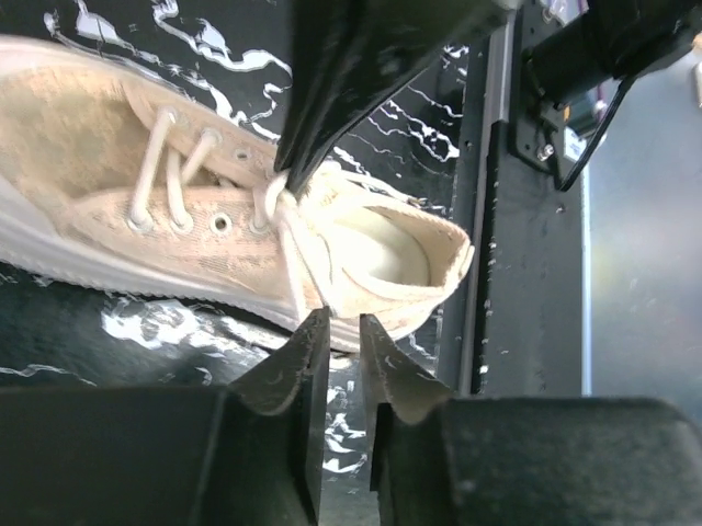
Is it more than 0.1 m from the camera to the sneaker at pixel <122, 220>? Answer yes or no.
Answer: Yes.
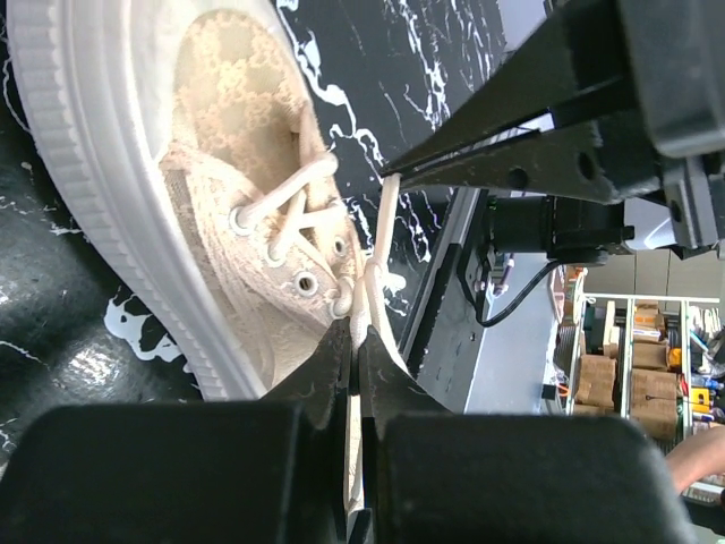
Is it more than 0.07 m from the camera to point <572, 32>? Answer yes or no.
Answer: Yes.
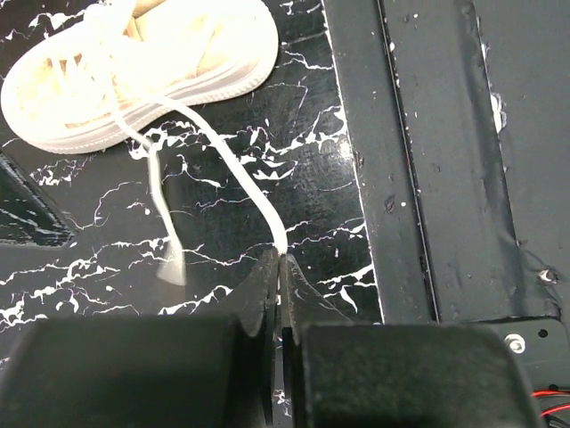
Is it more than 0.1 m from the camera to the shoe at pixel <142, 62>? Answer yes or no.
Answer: Yes.
